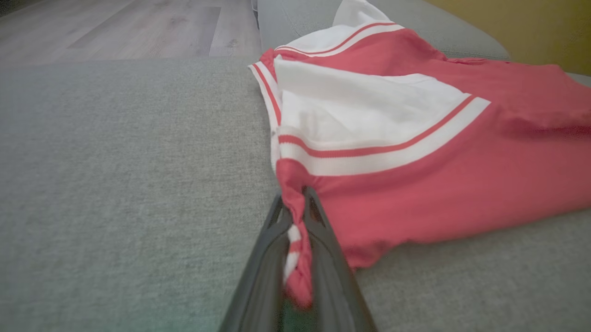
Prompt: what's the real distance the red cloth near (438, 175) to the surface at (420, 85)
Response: Roughly 90 millimetres

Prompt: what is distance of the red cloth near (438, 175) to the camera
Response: Roughly 115 millimetres

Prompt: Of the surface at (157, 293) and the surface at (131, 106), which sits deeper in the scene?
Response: The surface at (131, 106)

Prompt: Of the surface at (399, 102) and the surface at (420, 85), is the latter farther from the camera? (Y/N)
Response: Y

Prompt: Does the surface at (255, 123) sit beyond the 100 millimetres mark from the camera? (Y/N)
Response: Y

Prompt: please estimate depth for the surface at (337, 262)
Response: Roughly 68 millimetres

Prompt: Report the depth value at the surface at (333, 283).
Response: Roughly 63 millimetres

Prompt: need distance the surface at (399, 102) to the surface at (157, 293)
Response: Roughly 162 millimetres

